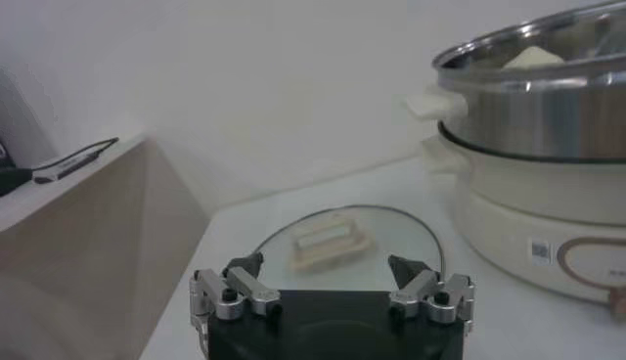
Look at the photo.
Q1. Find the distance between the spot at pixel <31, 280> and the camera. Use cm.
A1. 79.8

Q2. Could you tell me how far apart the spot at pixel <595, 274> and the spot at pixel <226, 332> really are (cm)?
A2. 30.8

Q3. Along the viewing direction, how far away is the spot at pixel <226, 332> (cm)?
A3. 13.4

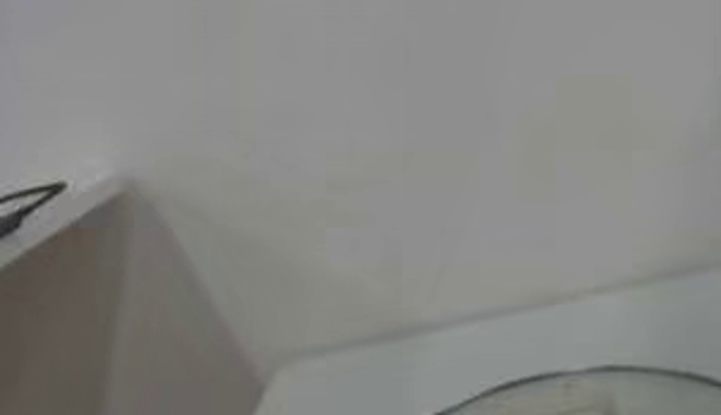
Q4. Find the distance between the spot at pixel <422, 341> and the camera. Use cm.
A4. 68.3

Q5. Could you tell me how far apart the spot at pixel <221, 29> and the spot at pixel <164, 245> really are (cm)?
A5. 19.9

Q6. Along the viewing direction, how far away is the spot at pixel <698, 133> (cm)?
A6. 60.7

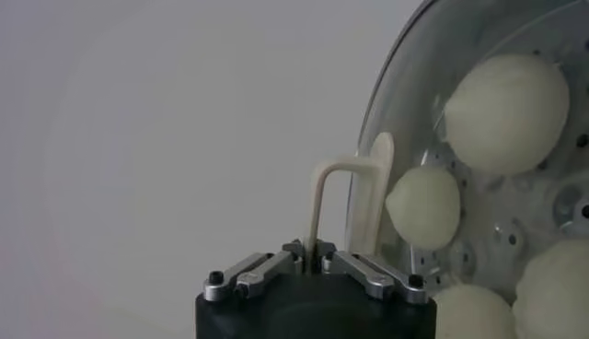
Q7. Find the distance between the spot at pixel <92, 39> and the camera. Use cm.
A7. 40.4

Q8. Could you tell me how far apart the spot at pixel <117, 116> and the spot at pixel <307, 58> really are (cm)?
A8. 28.5

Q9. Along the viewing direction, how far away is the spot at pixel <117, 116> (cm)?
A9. 42.8

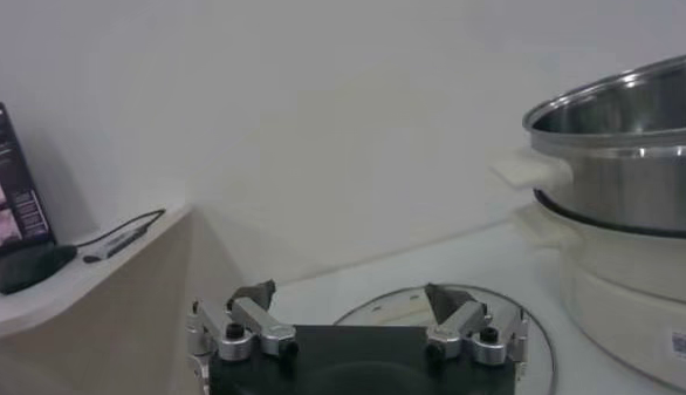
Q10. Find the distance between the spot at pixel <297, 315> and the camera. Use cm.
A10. 60.9

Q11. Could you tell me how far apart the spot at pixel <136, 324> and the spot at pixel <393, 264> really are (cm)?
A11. 53.9

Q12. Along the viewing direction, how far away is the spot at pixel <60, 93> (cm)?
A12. 65.2

